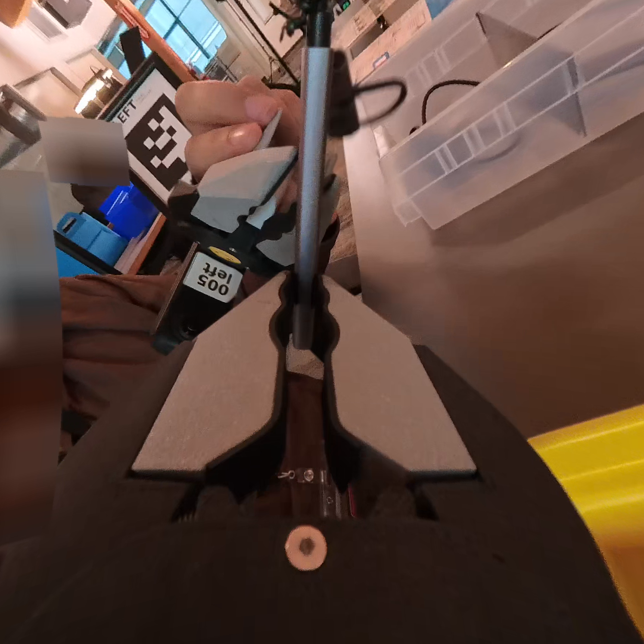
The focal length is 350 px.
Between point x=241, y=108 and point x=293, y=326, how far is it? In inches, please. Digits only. 4.7
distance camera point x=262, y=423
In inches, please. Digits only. 2.9
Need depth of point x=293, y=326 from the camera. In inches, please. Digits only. 5.6
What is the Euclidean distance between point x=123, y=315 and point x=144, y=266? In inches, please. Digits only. 55.9
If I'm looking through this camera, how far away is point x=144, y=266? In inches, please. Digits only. 63.9
